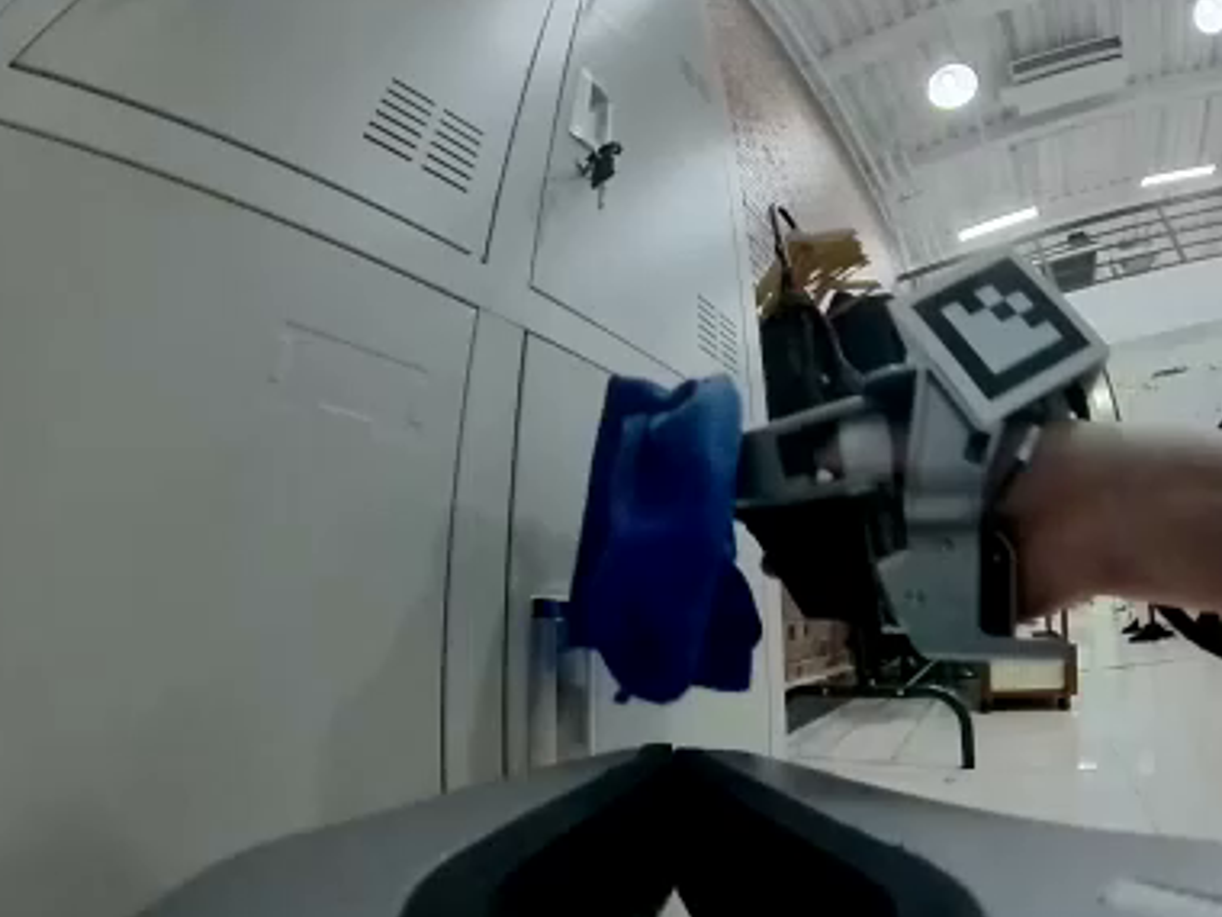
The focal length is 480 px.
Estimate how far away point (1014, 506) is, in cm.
15.9
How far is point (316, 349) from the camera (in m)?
0.167
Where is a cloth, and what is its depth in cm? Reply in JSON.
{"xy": [660, 535], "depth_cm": 18.7}
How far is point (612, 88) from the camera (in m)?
0.368
